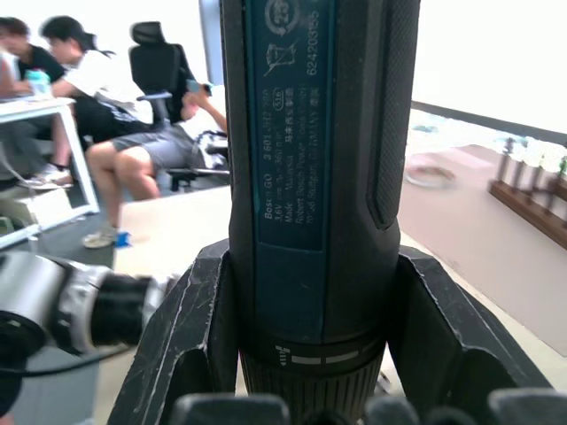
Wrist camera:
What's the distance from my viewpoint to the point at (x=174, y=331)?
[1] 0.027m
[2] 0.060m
[2] 0.060m

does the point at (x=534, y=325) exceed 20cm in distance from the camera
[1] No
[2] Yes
[2] Yes

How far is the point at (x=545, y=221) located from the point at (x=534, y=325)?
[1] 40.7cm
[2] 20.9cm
[2] 20.9cm

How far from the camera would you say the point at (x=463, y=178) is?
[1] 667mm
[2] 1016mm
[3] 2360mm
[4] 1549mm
[1] 667mm

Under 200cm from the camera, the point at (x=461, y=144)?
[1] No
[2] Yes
[2] Yes

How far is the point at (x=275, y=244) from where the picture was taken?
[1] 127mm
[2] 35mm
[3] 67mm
[3] 67mm

